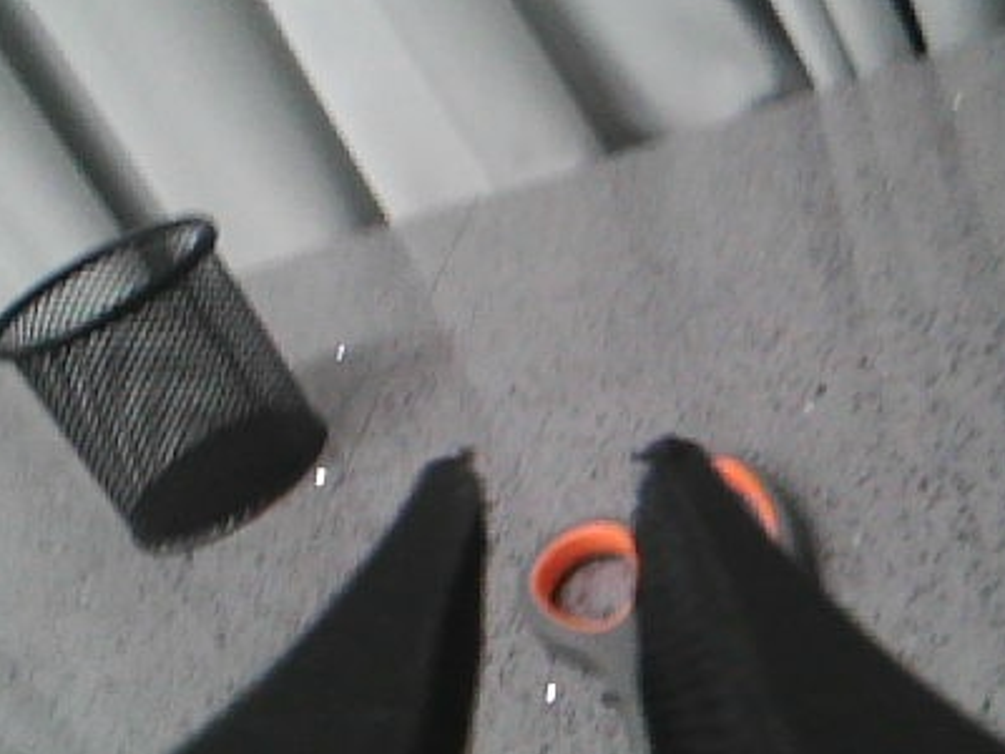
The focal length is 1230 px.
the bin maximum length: 12cm
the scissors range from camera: 31cm
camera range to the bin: 44cm
